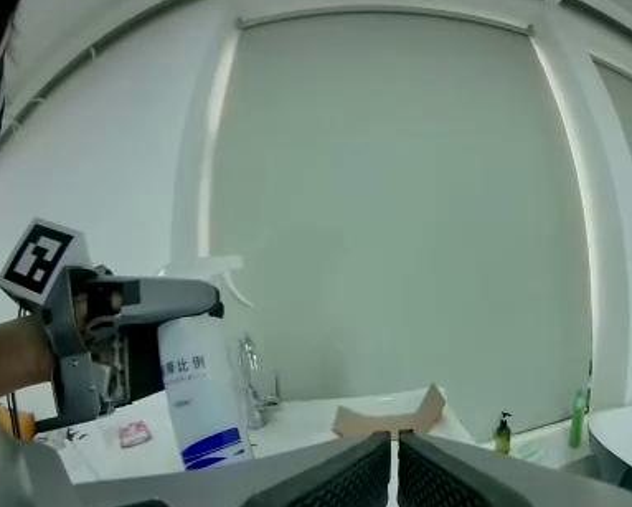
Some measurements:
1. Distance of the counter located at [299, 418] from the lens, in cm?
58.1
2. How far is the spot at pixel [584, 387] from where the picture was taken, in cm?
55.9
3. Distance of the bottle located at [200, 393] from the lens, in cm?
17.6
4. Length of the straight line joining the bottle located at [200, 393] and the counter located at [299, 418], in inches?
20.4
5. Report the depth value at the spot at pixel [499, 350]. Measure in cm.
68.4
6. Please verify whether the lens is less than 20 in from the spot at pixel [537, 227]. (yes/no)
No.
